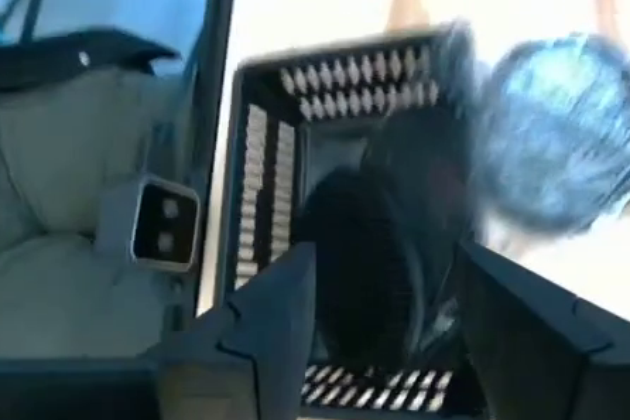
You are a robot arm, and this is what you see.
Operator: how far from the round black ribbed brush near column 369, row 267 are the gripper tips right now
Measure in centimeters. Round it. Format: JSON
Robot: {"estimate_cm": 9}
